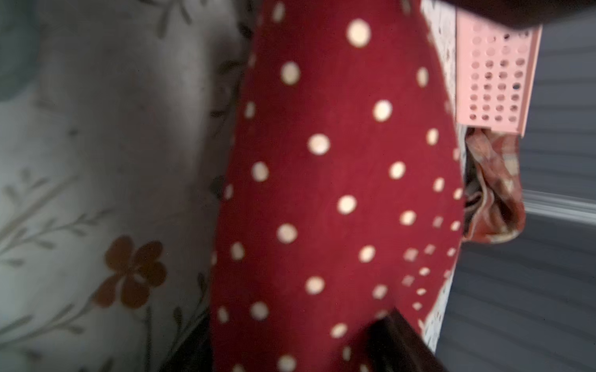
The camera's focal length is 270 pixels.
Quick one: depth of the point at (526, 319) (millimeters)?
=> About 547 mm.
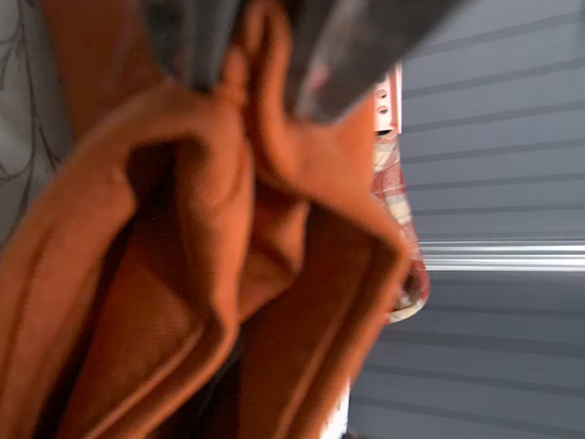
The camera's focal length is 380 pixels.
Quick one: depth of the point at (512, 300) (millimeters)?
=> About 752 mm.
